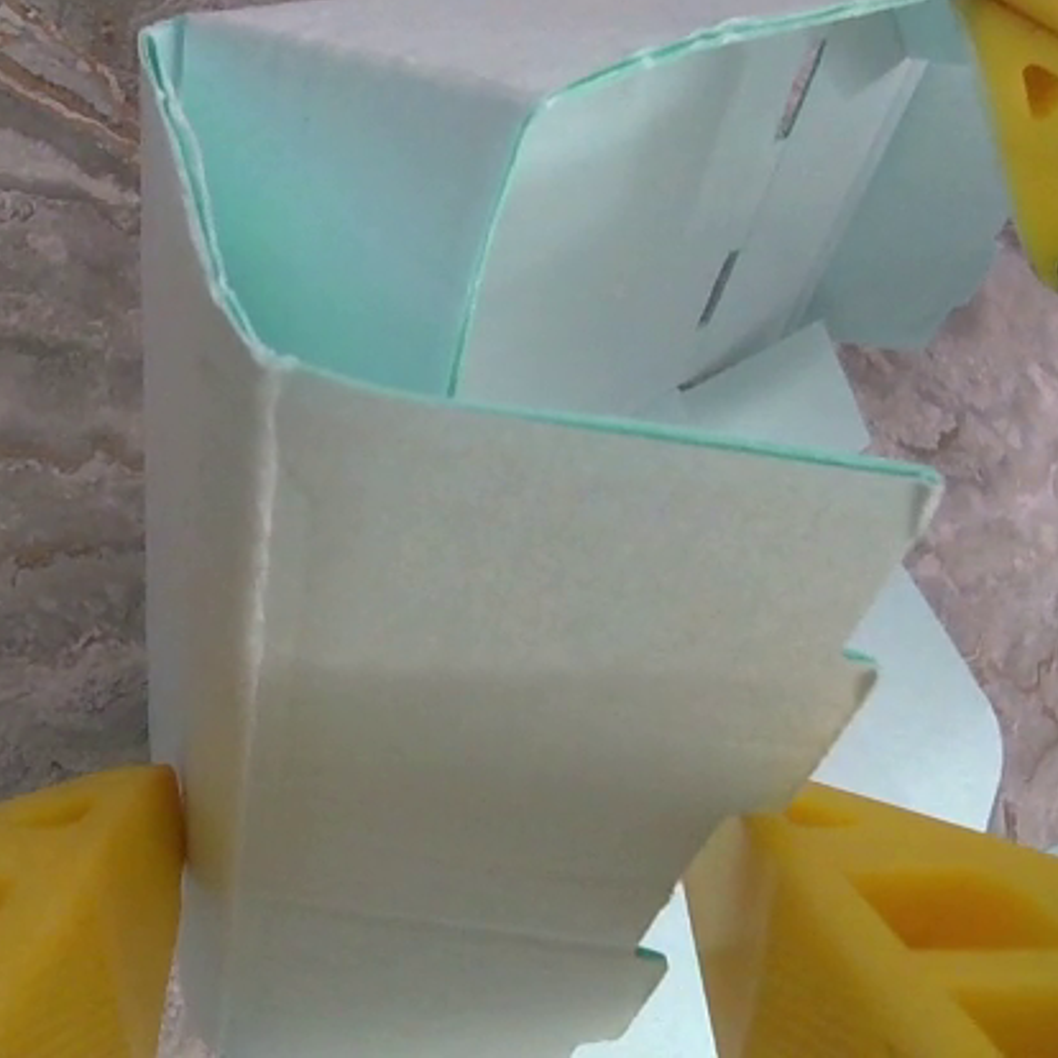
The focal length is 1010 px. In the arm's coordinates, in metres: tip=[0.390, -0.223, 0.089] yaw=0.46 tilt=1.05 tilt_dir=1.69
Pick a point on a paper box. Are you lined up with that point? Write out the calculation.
Paper box: at (525, 532)
Where the gripper would land if lowered vertically: (430, 823)
Offset right in the image ≈ -0.017 m (measured in the arm's xy plane; from this camera angle, the point appears right of the landing spot)
Offset up in the image ≈ 0.011 m
Image right, in the arm's axes = (cos(yaw), sin(yaw)) = (cos(0.46), sin(0.46)) = (0.896, 0.444)
Image up, in the arm's axes = (-sin(yaw), cos(yaw)) = (-0.444, 0.896)
Move = offset right × image right + offset up × image up = -0.017 × (0.896, 0.444) + 0.011 × (-0.444, 0.896) = (-0.020, 0.002) m
New position = tip + move = (0.390, -0.223) + (-0.020, 0.002) = (0.370, -0.221) m
Distance to move = √((-0.020)² + 0.002²) = 0.02010 m
Lined up (within 0.02 m)? 0.02010 ≥ 0.02, so no
